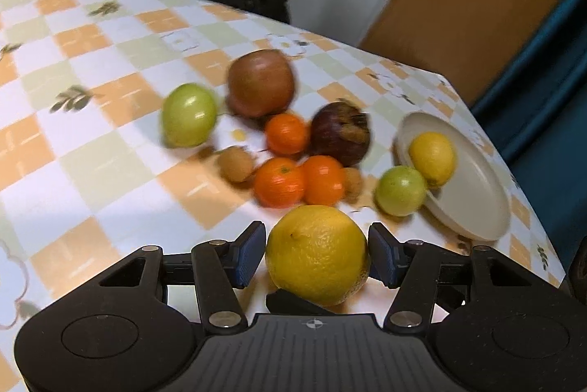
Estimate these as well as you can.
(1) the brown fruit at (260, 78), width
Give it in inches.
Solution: 2.2
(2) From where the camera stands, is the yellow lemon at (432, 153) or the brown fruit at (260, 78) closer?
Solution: brown fruit
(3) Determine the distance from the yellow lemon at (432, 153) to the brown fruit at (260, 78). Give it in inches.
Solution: 6.8
